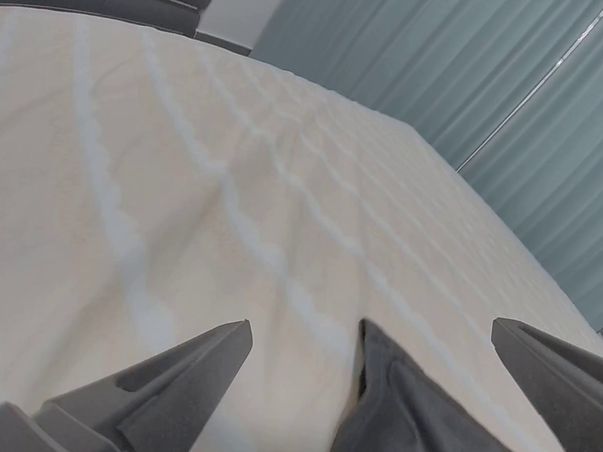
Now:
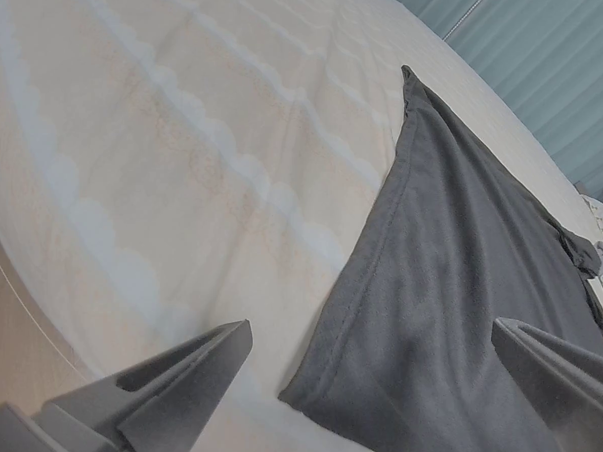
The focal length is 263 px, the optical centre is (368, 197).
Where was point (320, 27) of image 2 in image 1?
[126, 234]
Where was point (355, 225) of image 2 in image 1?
out of view
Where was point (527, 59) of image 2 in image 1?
[552, 194]
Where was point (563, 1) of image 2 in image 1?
[592, 126]
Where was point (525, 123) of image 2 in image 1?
[548, 267]
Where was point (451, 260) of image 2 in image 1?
out of view
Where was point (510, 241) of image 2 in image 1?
out of view
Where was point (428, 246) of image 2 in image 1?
out of view
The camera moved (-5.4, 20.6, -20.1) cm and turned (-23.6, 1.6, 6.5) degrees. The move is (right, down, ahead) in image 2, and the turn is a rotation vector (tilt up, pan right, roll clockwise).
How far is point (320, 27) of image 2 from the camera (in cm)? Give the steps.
Same point in image 1: (126, 234)
Lens distortion: too large to triangulate
Depth by eye ≈ 29.4 cm
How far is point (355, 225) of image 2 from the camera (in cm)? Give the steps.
Same point in image 1: out of view, so can't triangulate
Depth by eye ≈ 15.5 cm
